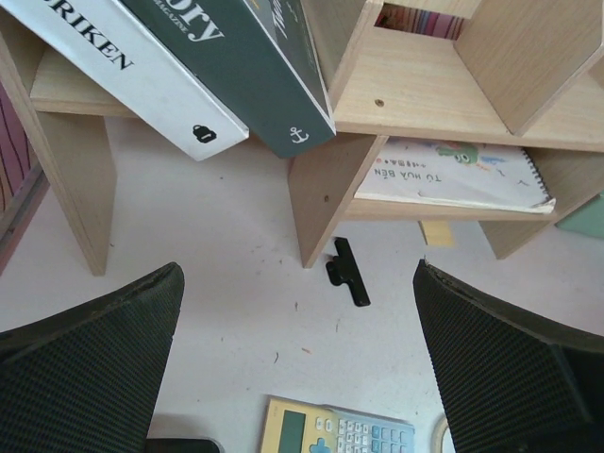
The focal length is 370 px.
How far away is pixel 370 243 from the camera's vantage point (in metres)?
0.541

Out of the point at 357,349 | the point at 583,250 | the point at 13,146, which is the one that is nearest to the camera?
the point at 357,349

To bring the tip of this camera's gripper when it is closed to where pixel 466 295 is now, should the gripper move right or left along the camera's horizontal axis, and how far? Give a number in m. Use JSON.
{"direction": "right", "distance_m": 0.048}

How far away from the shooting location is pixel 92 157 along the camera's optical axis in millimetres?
371

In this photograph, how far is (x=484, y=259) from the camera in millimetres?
578

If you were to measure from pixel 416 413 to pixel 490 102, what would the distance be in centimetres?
34.3

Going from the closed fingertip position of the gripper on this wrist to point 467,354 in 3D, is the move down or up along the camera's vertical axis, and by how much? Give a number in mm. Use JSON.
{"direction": "down", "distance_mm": 17}

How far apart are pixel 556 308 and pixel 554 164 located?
0.224 meters

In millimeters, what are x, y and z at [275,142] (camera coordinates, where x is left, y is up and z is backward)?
(17, 51, -227)

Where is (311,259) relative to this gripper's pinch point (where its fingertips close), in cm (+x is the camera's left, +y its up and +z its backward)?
(-1.4, -2.4, -32.4)

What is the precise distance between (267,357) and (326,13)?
0.341 m

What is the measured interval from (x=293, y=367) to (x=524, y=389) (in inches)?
14.48

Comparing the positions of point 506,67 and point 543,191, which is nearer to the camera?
point 506,67

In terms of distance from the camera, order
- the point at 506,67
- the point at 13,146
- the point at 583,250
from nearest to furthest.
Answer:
the point at 506,67
the point at 13,146
the point at 583,250

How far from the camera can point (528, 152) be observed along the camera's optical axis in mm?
520

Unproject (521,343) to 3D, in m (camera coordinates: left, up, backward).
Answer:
(-0.045, -0.024, -0.076)

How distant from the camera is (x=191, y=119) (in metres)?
0.196

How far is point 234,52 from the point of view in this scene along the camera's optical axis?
169mm

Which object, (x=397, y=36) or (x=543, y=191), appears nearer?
(x=397, y=36)

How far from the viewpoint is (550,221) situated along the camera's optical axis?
49.7 centimetres

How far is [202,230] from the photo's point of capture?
1.590ft

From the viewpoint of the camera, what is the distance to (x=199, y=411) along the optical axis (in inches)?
14.60

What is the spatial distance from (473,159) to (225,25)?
0.404 meters

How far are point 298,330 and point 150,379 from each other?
337 millimetres

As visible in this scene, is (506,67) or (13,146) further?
(13,146)

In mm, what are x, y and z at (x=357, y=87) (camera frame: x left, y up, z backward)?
(-46, 116, -309)

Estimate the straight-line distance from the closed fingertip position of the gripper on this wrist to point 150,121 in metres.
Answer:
0.116
